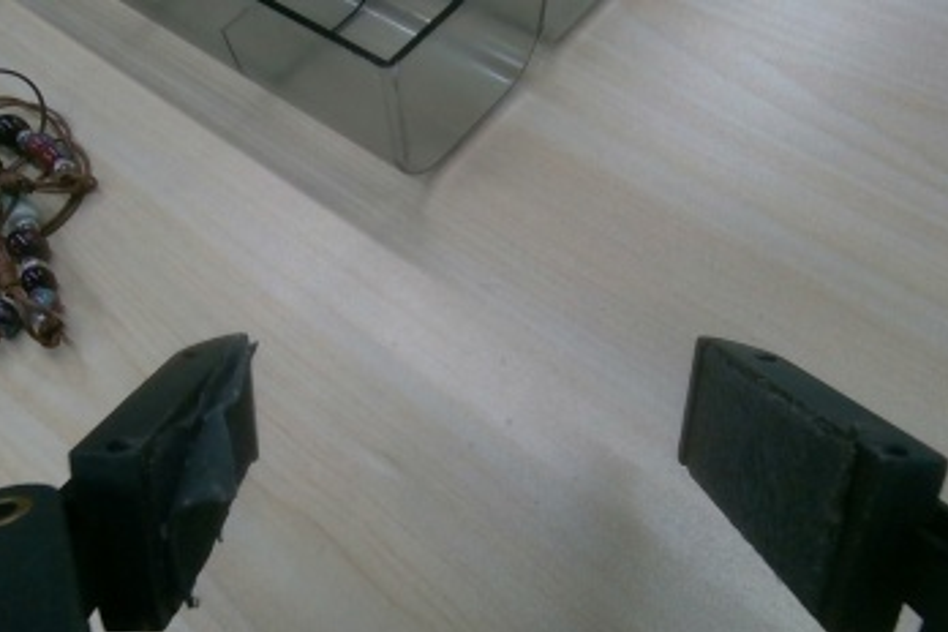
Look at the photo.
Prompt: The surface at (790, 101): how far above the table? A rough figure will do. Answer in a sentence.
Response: Measured up from the table, the surface at (790, 101) is at 0.00 m.

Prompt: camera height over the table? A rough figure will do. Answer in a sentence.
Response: The camera is 0.13 m above the table.

